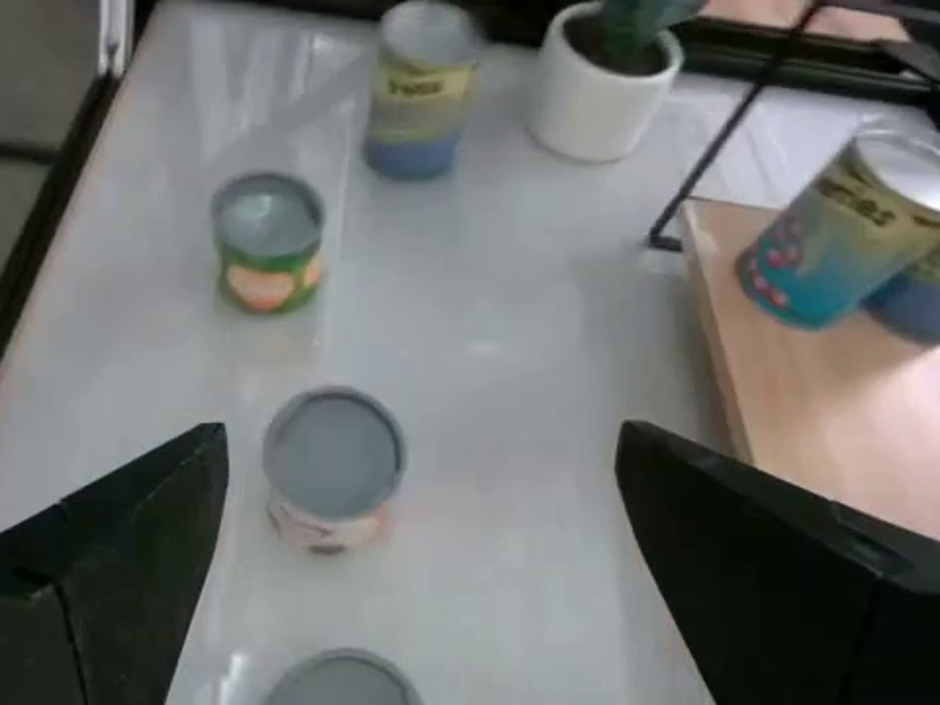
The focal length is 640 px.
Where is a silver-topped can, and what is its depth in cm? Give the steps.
Position in the image: (897, 192)
Edges: (814, 179), (903, 268)
Apparent size = √((903 − 814)² + (268 − 179)²) = 126 px
Physical size ≈ 6.2 cm
Distance from the camera = focal length × physical size / apparent size = 640 × 6.2 / 126 = 31.5 cm
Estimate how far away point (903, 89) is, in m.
0.593
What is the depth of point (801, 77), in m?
0.590
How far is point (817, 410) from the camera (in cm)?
34.2
